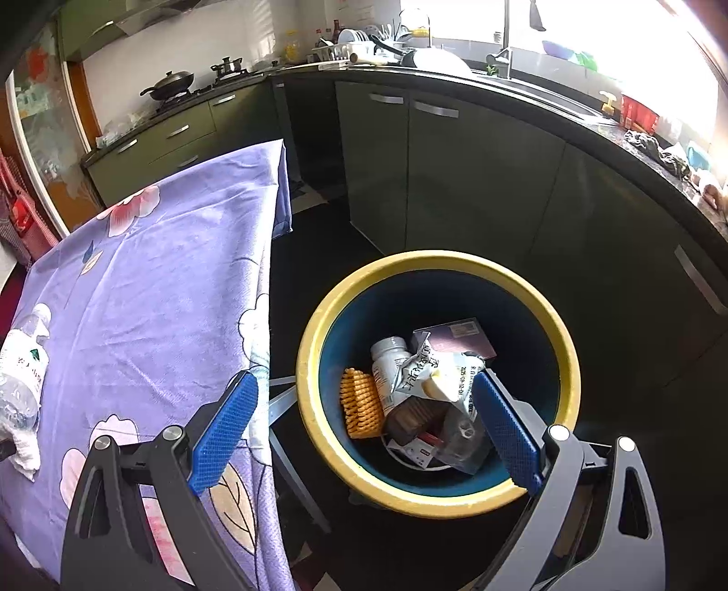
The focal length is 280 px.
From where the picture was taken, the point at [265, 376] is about 0.15 meters away.
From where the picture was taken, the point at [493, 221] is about 0.54 meters away.
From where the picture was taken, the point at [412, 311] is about 0.30 meters away.
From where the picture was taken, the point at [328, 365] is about 0.24 meters away.
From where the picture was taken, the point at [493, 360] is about 0.27 meters away.
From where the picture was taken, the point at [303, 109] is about 1.08 meters away.
